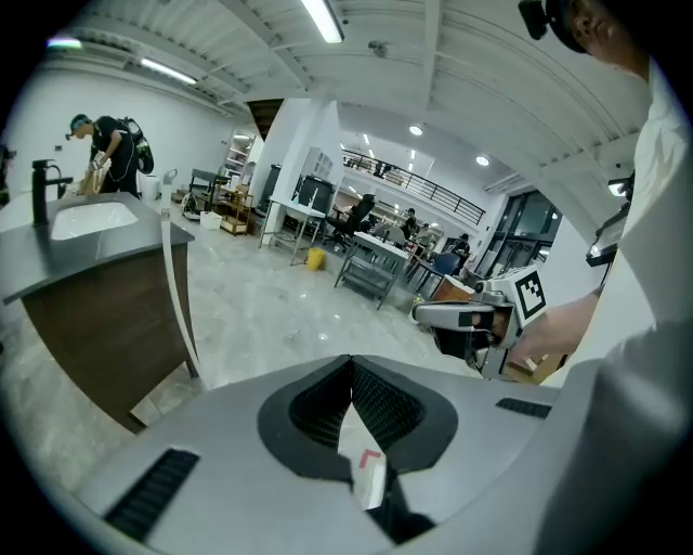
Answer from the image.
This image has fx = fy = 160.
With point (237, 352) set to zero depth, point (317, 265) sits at 1.5 m.
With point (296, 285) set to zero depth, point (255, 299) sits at -0.5 m.
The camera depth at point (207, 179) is 2.1 m.
